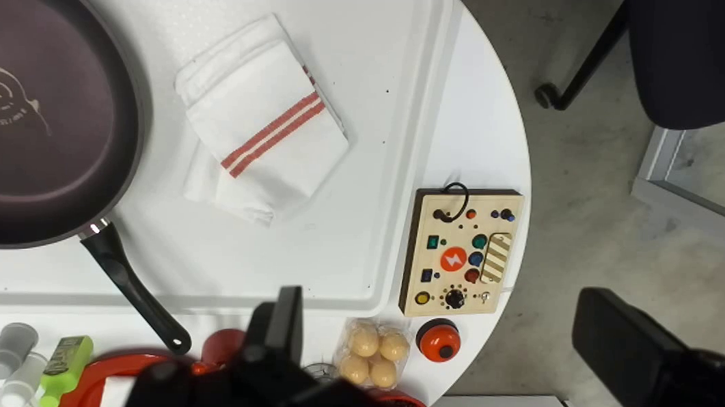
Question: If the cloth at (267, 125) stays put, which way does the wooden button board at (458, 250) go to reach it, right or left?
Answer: left

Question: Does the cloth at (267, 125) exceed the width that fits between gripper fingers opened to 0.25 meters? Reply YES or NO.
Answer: NO

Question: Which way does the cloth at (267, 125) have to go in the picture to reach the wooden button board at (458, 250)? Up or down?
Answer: down

